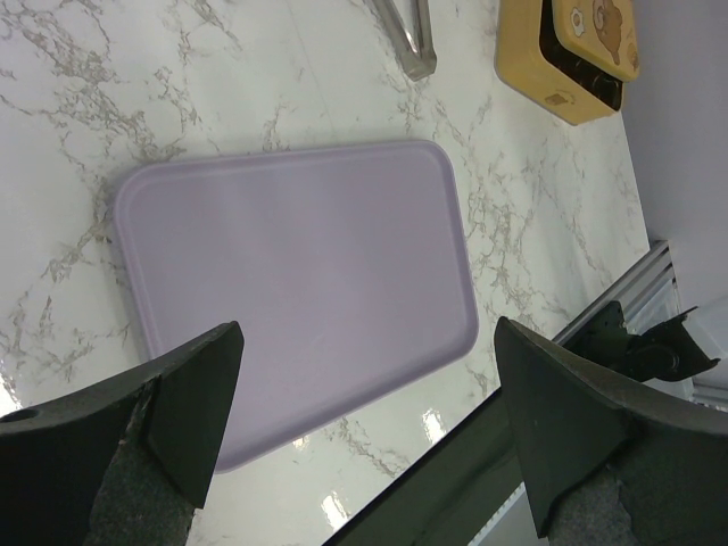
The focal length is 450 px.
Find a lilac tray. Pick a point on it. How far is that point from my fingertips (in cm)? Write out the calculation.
Where the fingertips would meet: at (365, 329), depth ≈ 14.9 cm
Lilac tray: at (330, 250), depth ≈ 38.0 cm
Ahead = object depth - fingertip depth = 38.0 - 14.9 = 23.1 cm
Right of the fingertips ≈ -3.2 cm
Down from the fingertips ≈ -3.8 cm
Distance = sqrt(ahead^2 + right^2 + down^2) = sqrt(23.1^2 + (-3.2)^2 + (-3.8)^2) = 23.6 cm
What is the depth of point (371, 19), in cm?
41.0
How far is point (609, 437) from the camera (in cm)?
7.8
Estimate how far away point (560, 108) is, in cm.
56.2
